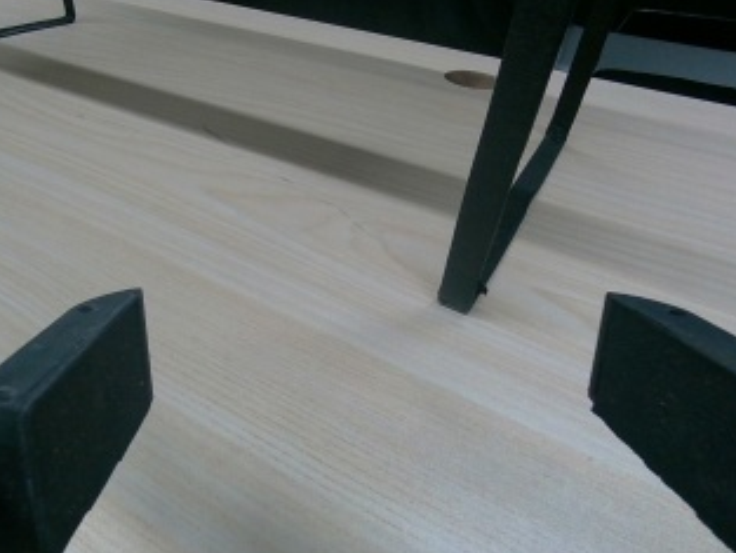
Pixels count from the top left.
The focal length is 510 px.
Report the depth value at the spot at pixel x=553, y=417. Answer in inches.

8.9 inches

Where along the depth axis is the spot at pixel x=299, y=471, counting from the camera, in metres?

0.187 metres

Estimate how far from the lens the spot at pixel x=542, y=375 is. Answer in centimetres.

24.4 centimetres

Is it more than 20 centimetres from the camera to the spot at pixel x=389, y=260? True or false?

true

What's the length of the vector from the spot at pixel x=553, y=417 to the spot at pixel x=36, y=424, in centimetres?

21.0 centimetres

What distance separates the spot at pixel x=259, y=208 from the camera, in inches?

12.7 inches

